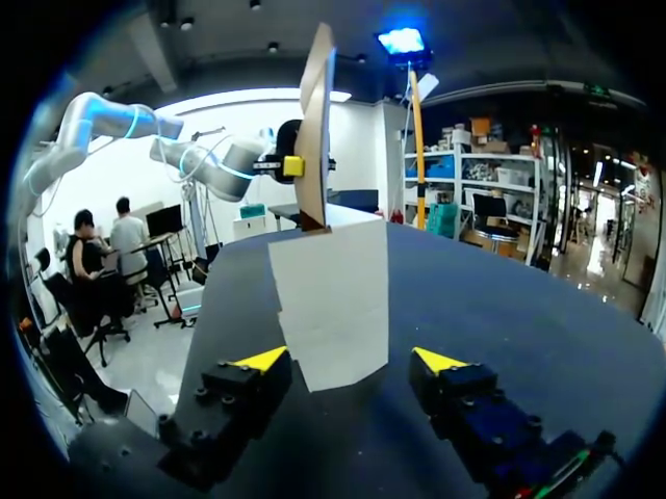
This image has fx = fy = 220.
How far is pixel x=234, y=215 from pixel x=488, y=143?
(A) 5.7m (B) 2.1m (C) 1.3m (D) 3.5m
Answer:
(D) 3.5m
Of pixel x=242, y=282 and pixel x=388, y=437, which lies nearer to the camera?
(A) pixel x=242, y=282 (B) pixel x=388, y=437
Answer:
(B) pixel x=388, y=437
Is pixel x=234, y=215 further back in the scene than pixel x=488, y=143?
(A) Yes (B) No
Answer:
(A) Yes
Estimate the camera's range to pixel x=354, y=110.
(A) 1.4m (B) 3.0m (C) 0.7m (D) 6.5m
Answer:
(B) 3.0m
Q: distance between pixel x=354, y=110 and pixel x=177, y=373?
(A) 2.4m (B) 7.2m (C) 4.1m
Answer:
(C) 4.1m
Of the two, pixel x=520, y=256 and pixel x=177, y=373, which one is farther back?
(A) pixel x=177, y=373 (B) pixel x=520, y=256
Answer:
(B) pixel x=520, y=256
How far are pixel x=388, y=437 and pixel x=242, y=282 from each other?
(A) 0.7m (B) 0.4m
Answer:
(B) 0.4m
